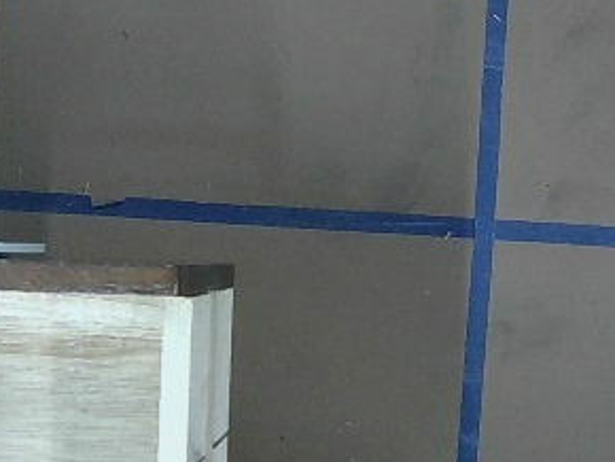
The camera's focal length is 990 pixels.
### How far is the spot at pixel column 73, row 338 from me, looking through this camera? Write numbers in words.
thirty-seven centimetres

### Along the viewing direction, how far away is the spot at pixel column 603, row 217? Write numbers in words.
forty-six centimetres

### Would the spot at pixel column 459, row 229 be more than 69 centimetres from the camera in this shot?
no

